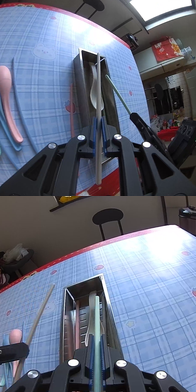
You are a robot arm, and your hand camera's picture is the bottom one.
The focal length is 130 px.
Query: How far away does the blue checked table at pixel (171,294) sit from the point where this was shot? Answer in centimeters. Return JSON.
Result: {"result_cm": 23.9}
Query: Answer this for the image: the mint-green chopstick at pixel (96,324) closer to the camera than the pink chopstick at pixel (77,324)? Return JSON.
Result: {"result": true}
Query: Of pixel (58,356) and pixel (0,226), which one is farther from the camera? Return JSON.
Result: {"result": "pixel (0,226)"}
